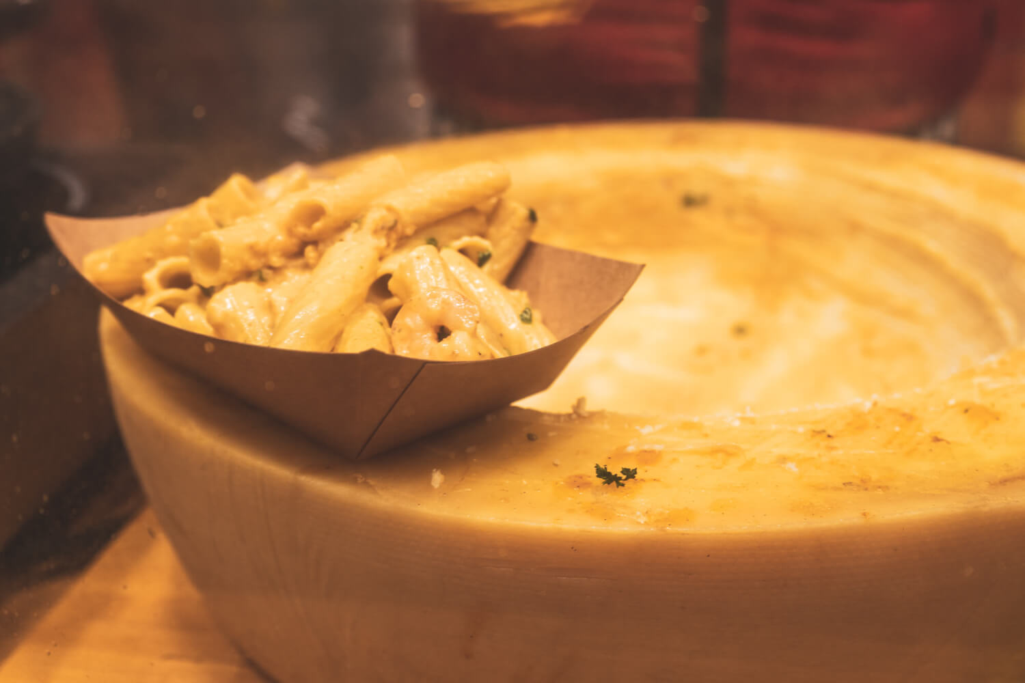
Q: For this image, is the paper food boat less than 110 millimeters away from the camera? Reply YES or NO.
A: NO
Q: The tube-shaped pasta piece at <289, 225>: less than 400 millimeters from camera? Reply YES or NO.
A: YES
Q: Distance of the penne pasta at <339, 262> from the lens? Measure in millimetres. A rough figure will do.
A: 296 millimeters
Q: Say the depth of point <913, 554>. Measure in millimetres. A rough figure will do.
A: 263 millimeters
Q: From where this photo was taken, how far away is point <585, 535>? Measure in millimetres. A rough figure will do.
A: 260 millimeters
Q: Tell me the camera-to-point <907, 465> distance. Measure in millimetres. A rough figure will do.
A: 277 millimeters
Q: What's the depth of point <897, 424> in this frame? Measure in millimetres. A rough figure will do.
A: 291 millimeters
